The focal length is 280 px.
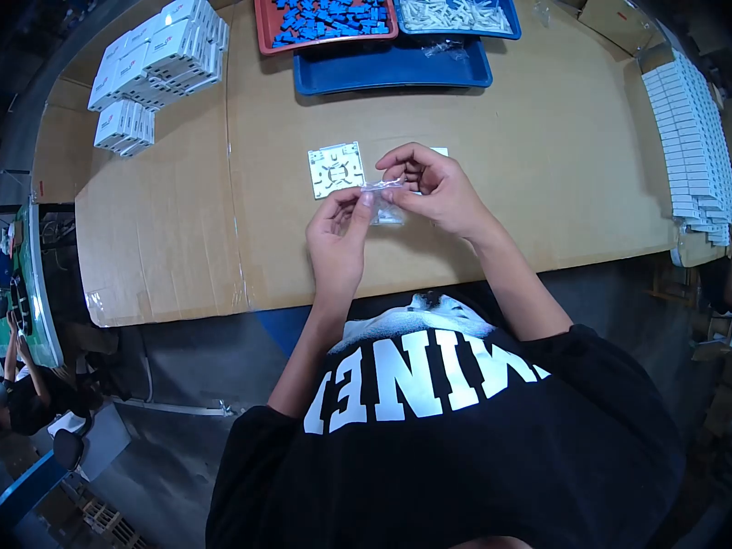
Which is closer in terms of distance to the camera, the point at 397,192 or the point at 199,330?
the point at 397,192

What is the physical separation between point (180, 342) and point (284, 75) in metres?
1.439

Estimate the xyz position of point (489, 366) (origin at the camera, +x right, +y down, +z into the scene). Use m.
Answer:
(0.119, 0.088, 0.242)

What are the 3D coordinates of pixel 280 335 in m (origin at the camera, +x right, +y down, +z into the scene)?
(-0.185, 0.130, 0.582)

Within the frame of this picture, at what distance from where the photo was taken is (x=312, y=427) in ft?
0.802

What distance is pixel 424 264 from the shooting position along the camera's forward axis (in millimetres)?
472

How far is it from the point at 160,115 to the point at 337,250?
0.562 m

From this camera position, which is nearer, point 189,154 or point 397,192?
point 397,192

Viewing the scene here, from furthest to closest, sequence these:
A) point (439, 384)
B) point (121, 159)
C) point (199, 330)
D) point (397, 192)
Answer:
point (199, 330)
point (121, 159)
point (397, 192)
point (439, 384)

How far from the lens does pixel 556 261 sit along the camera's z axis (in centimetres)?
46.9

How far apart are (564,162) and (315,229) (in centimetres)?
52.6

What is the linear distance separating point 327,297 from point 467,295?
0.914ft

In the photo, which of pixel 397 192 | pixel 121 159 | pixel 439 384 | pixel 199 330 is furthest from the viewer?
pixel 199 330

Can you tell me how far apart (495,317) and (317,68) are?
54.7cm

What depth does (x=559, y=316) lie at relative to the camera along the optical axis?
1.069ft

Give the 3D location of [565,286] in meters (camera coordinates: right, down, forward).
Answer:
(1.214, 0.063, 1.399)

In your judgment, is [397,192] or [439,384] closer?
[439,384]

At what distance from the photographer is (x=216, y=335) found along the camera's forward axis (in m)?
1.272

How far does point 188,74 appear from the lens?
360 mm

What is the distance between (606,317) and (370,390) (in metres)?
1.555

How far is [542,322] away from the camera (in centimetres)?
32.8

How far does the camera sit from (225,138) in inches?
17.86

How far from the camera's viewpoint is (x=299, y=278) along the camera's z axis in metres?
0.494
